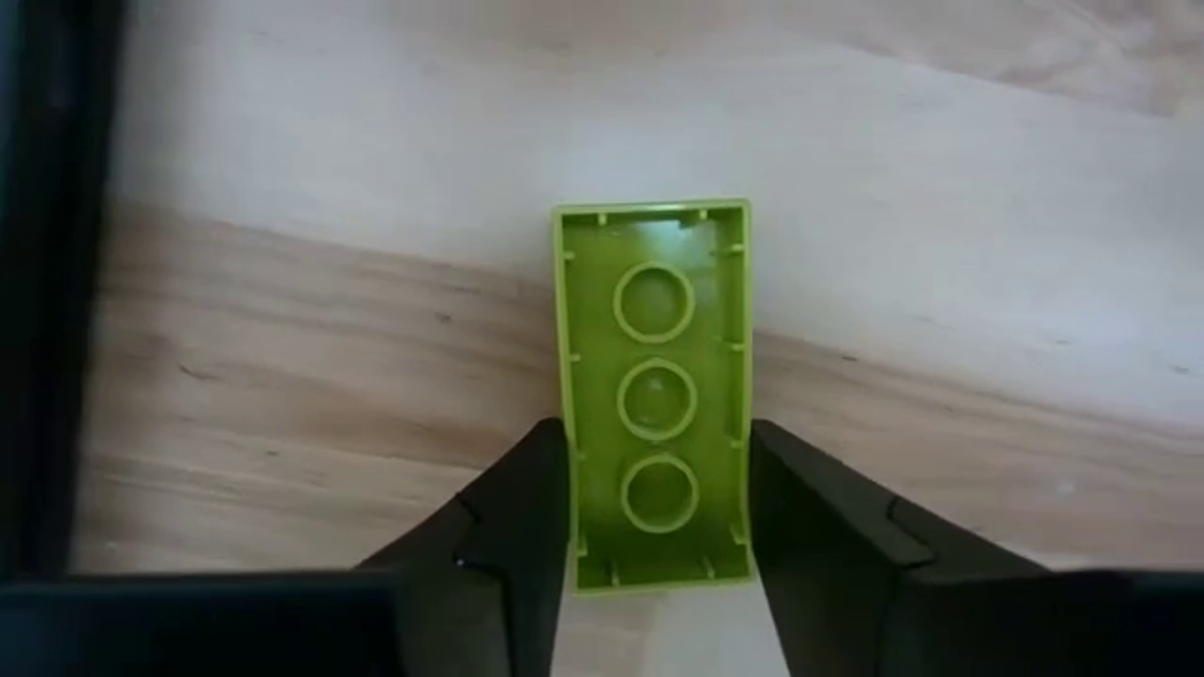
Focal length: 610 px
The lime green brick has a depth from the camera of 10.1 cm.
The lime green brick has a width of 3.0 cm.
The longest visible dimension of the lime green brick is 6.1 cm.
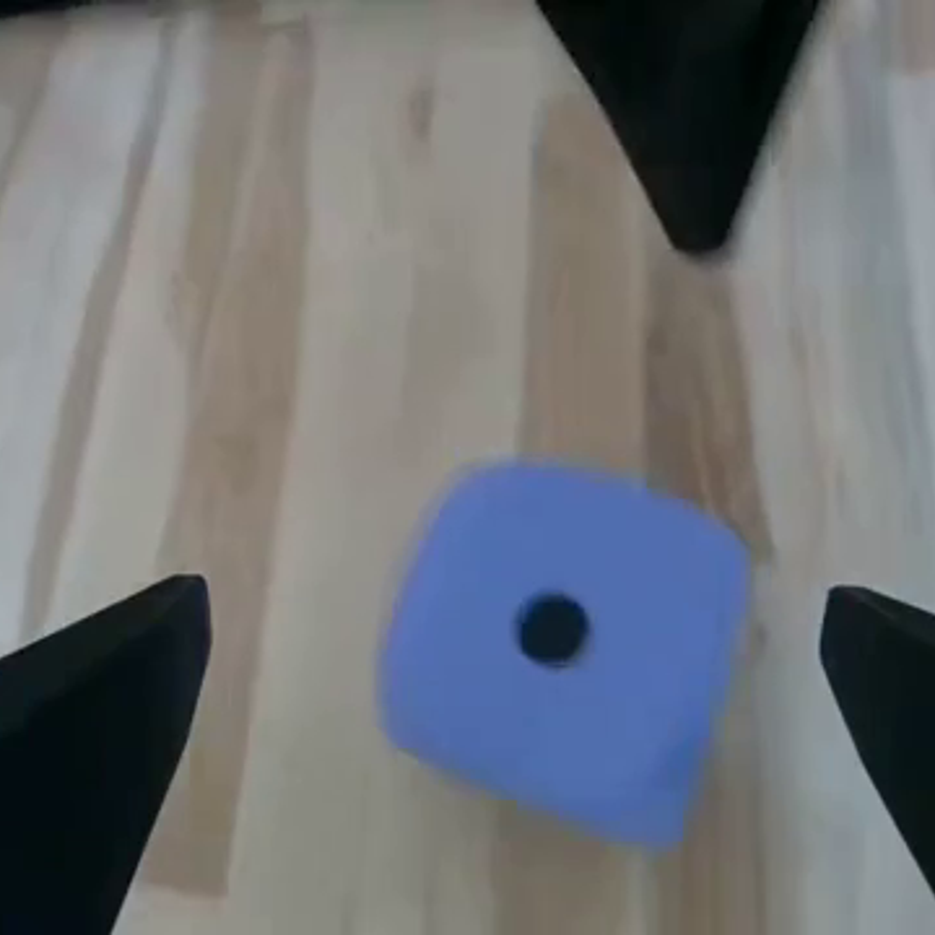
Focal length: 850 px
The die has a depth from the camera of 19.1 cm.
The die has a width of 7.7 cm.
